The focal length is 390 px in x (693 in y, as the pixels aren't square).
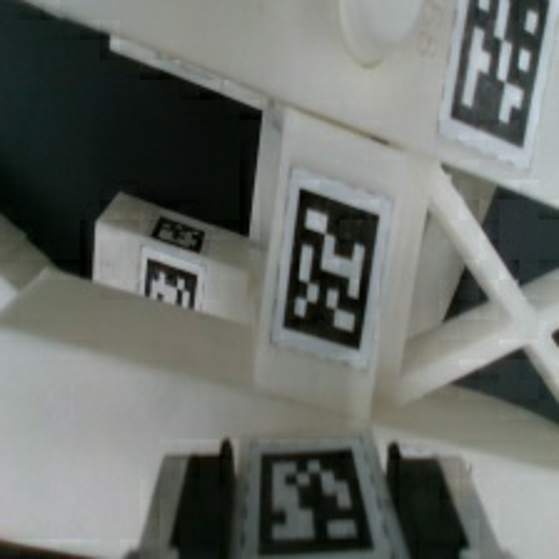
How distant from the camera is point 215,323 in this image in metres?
0.12

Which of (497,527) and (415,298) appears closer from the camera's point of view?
(497,527)

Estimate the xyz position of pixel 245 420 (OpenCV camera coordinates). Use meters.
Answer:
(-0.009, 0.020, 0.099)

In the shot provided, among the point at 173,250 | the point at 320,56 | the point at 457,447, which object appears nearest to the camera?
the point at 320,56

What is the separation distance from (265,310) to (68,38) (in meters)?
0.13

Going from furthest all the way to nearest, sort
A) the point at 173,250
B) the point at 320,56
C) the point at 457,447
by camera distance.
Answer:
1. the point at 173,250
2. the point at 457,447
3. the point at 320,56

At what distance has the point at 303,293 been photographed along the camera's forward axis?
0.315 ft

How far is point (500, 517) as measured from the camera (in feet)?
0.36

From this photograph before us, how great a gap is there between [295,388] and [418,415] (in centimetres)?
3.7

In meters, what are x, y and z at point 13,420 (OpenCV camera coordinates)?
(-0.064, 0.019, 0.093)

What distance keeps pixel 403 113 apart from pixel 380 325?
0.03 m

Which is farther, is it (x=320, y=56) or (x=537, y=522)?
(x=537, y=522)

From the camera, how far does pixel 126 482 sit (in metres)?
0.10

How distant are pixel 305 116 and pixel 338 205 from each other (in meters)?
0.01

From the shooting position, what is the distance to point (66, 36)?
0.566 feet

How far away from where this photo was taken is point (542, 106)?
9.5 cm

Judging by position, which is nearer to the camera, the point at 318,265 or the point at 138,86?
the point at 318,265

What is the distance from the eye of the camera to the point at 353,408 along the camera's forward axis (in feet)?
0.33

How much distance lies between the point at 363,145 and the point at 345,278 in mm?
18

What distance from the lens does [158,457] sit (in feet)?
0.32

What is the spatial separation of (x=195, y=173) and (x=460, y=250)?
0.397 ft

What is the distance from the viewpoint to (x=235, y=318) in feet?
0.57

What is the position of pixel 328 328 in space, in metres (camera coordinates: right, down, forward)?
(0.011, 0.007, 0.098)
